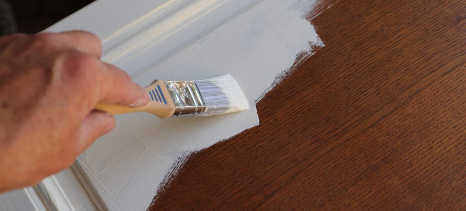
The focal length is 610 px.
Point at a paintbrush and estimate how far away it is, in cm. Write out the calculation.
Position in the image: (188, 98)
Opposite edges: (96, 106), (243, 94)
Size in the image = √((243 - 96)² + (106 - 94)²) = 147 px
Real size ≈ 15.7 cm
Depth = focal length · real size / size in the image = 610 · 15.7 / 147 = 65.1 cm
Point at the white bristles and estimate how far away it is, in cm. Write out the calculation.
Position in the image: (221, 95)
Opposite edges: (195, 84), (249, 105)
Size in the image = √((249 - 195)² + (105 - 84)²) = 58 px
Real size ≈ 6.3 cm
Depth = focal length · real size / size in the image = 610 · 6.3 / 58 = 66.3 cm
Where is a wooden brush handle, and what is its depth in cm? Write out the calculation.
Position in the image: (153, 107)
Opposite edges: (94, 109), (171, 99)
Size in the image = √((171 - 94)² + (109 - 99)²) = 78 px
Real size ≈ 7.7 cm
Depth = focal length · real size / size in the image = 610 · 7.7 / 78 = 60.2 cm
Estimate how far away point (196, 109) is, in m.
0.645
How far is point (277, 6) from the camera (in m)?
0.736
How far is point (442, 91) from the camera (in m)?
0.709
